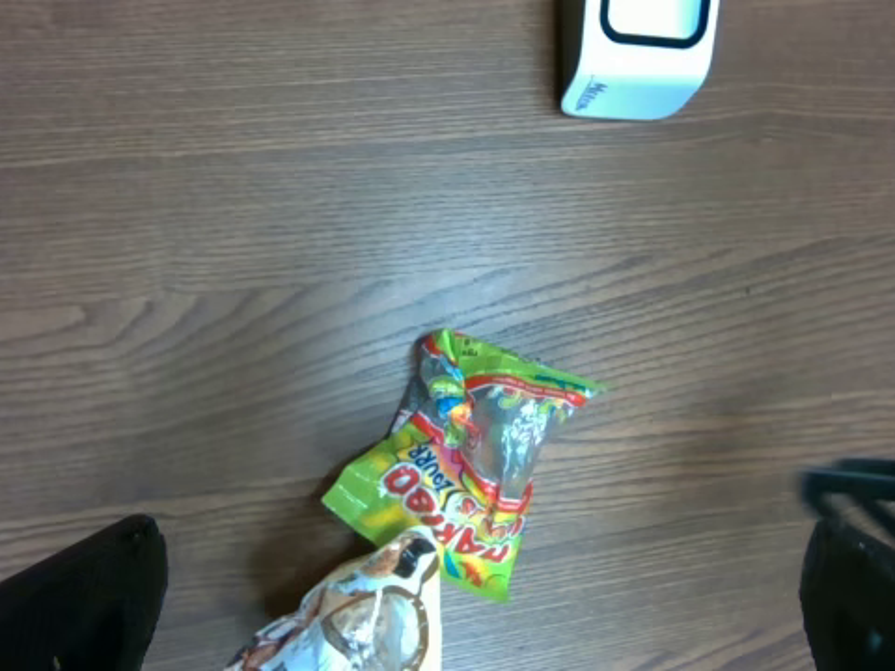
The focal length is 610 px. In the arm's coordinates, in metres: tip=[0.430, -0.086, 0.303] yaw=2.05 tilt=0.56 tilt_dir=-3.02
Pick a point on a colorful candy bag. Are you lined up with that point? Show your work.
Colorful candy bag: at (442, 478)
Going straight down, the gripper lands at: (375, 417)
Error right in the image ≈ 0.040 m
Error up in the image ≈ -0.034 m
Image right, in the arm's axes = (cos(yaw), sin(yaw)) = (cos(2.05), sin(2.05)) = (-0.461, 0.887)
Image up, in the arm's axes = (-sin(yaw), cos(yaw)) = (-0.887, -0.461)
Move = error right × image right + error up × image up = 0.040 × (-0.461, 0.887) + (-0.034) × (-0.887, -0.461) = (0.012, 0.051) m
Goal = tip + move = (0.430, -0.086) + (0.012, 0.051) = (0.442, -0.035) m
Length of the move = √(0.012² + 0.051²) = 0.052 m
Lined up (within 0.02 m)? 0.052 ≥ 0.02, so no
